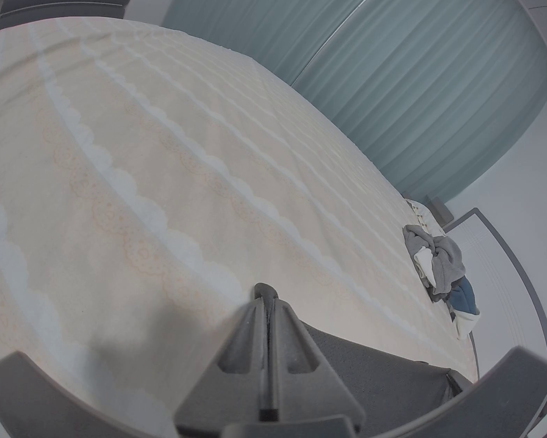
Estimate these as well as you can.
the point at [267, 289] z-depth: 4.3 inches
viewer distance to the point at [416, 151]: 46.5 inches
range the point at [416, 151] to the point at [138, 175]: 68.0 inches
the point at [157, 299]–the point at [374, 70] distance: 63.5 inches
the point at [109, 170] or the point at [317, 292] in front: The point at [109, 170]
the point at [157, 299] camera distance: 2.9 inches
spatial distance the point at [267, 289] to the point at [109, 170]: 5.0 inches
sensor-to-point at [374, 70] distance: 37.6 inches
